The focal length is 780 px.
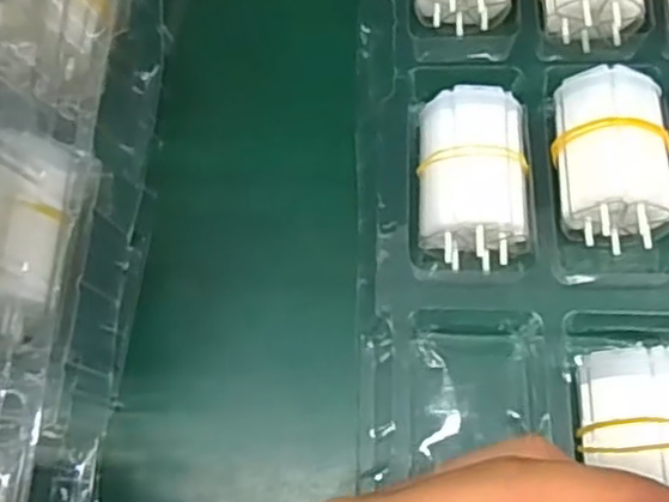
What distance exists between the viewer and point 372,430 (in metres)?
0.279

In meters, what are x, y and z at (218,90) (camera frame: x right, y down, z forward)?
(-0.051, -0.071, 0.339)

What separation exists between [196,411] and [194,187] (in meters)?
0.090

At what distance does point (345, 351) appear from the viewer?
11.47 inches

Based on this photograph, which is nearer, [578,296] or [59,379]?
[59,379]

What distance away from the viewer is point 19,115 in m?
0.238

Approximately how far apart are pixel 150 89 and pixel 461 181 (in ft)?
0.406

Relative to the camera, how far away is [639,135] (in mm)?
272

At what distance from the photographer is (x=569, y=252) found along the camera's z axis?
0.970 ft

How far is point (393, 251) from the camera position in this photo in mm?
279

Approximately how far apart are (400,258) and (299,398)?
64 millimetres

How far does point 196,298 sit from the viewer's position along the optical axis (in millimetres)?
308

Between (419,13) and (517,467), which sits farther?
(419,13)

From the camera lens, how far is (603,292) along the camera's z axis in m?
0.293

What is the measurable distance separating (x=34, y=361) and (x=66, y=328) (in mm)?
15

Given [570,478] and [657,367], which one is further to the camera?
[657,367]

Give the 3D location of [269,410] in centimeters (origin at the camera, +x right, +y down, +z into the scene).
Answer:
(-2.4, 5.8, 29.1)

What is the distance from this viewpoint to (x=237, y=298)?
0.306 meters

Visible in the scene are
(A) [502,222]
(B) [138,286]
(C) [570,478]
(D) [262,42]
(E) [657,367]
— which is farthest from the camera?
(D) [262,42]

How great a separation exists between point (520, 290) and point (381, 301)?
0.056 metres

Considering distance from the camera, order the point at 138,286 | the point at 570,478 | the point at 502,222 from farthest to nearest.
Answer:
the point at 138,286 → the point at 502,222 → the point at 570,478

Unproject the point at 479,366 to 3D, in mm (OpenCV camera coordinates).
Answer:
(53, 41, 287)

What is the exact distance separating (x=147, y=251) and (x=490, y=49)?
16.5 cm
